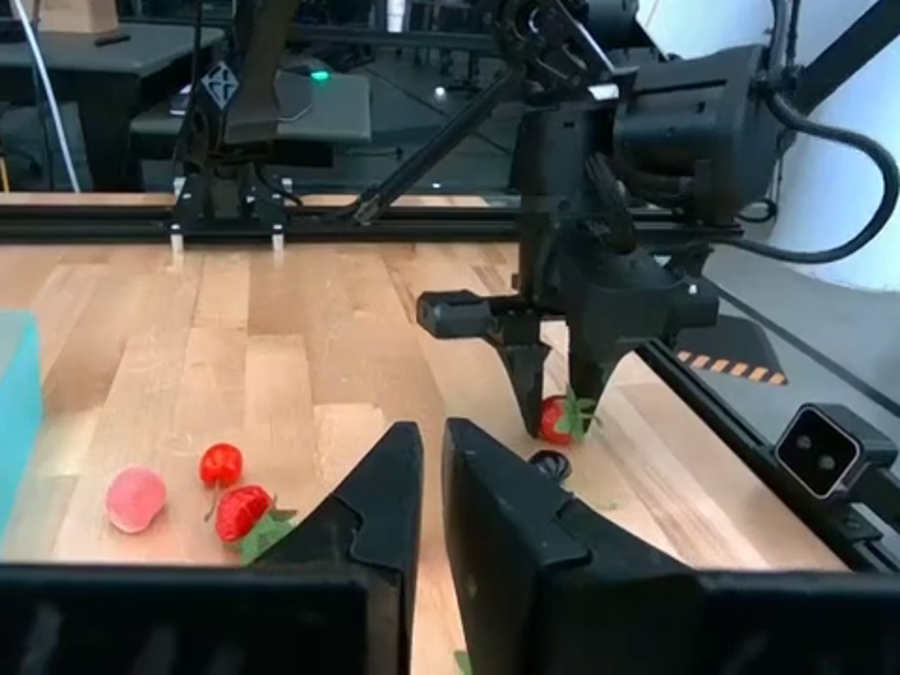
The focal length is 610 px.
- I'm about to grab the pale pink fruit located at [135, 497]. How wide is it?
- 0.027 metres
